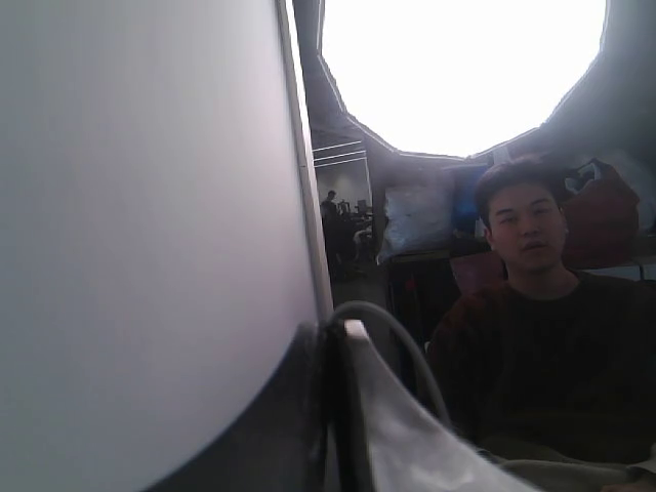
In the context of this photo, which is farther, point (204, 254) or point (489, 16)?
point (489, 16)

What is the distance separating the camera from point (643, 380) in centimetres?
109.4

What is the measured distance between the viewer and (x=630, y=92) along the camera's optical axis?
3452mm

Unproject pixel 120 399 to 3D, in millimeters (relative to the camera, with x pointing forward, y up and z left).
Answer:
(699, -242, 282)

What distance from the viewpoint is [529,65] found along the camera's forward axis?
1.514 m

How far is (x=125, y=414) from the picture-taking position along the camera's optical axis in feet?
2.312

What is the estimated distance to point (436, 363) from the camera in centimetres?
126.5

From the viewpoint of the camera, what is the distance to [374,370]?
0.304 feet

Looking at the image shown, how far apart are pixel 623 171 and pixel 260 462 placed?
446.8cm

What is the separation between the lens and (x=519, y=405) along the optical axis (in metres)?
1.106

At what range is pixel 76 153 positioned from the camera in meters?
0.669

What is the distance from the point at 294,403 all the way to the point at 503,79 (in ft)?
5.391

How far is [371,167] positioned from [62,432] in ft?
11.725

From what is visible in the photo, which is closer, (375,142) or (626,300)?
(626,300)

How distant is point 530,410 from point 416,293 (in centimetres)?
152.3

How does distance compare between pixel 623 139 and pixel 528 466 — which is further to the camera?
pixel 623 139

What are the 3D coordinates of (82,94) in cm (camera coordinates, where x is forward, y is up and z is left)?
(68.9, 17.3, 32.9)

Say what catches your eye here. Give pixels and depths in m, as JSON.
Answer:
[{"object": "person", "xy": [532, 306], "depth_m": 1.238}]
